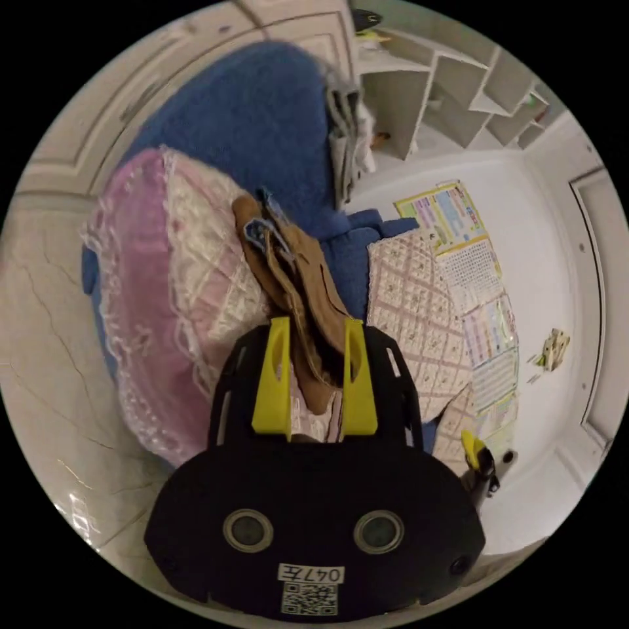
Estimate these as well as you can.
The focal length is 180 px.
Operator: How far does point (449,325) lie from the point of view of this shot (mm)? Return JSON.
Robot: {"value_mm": 1202}
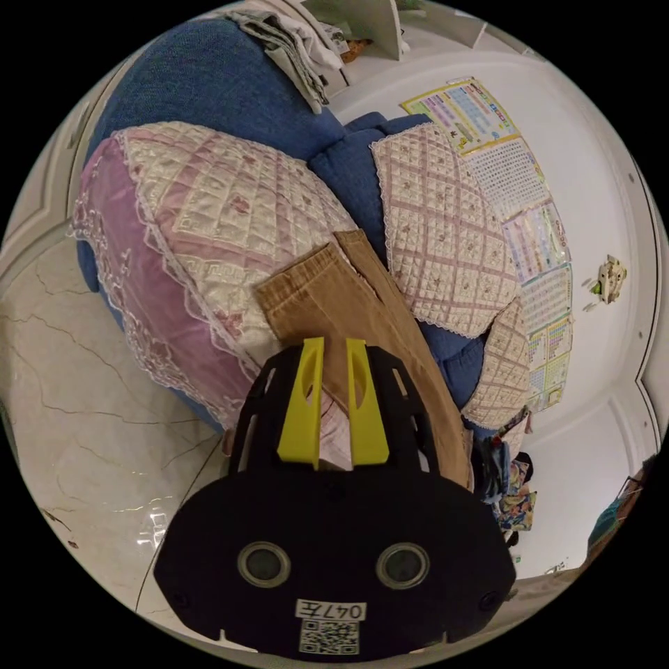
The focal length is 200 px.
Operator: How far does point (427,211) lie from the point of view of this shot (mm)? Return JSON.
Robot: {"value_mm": 894}
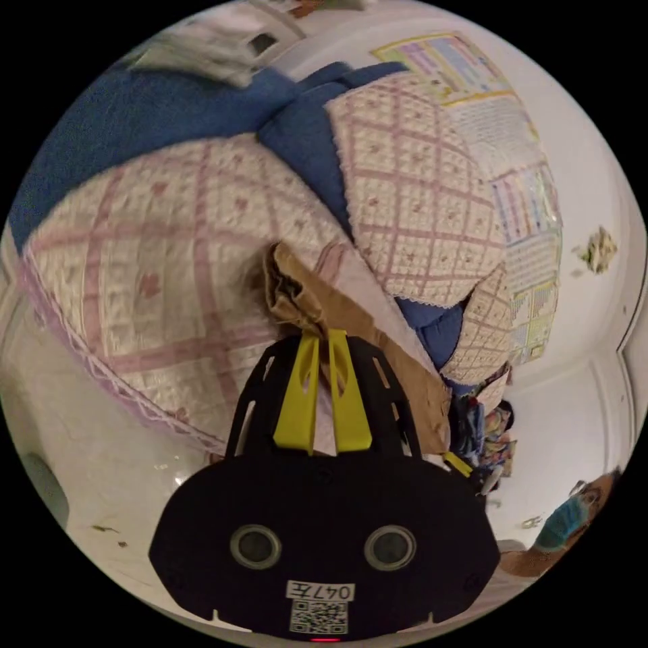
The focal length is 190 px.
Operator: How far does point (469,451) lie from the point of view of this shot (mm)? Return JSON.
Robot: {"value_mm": 1187}
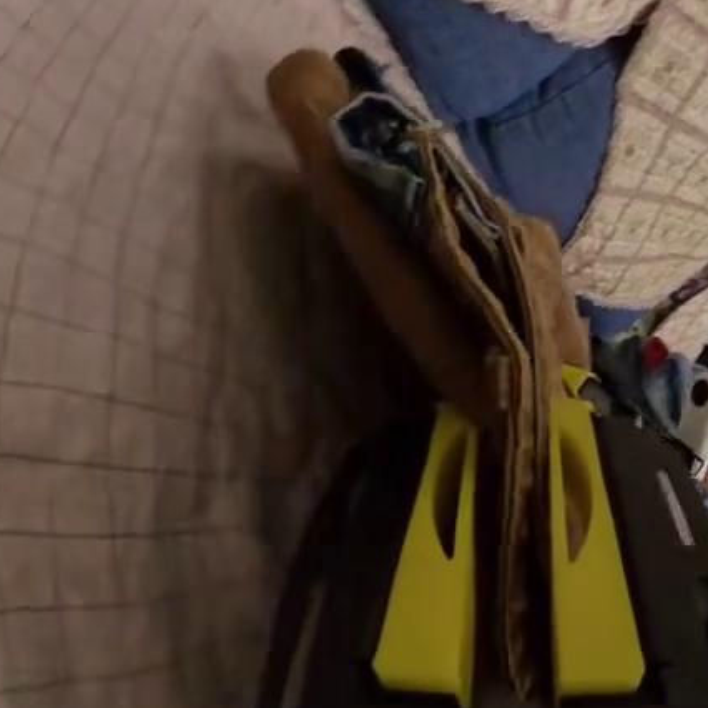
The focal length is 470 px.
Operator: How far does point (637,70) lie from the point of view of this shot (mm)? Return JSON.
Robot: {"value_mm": 876}
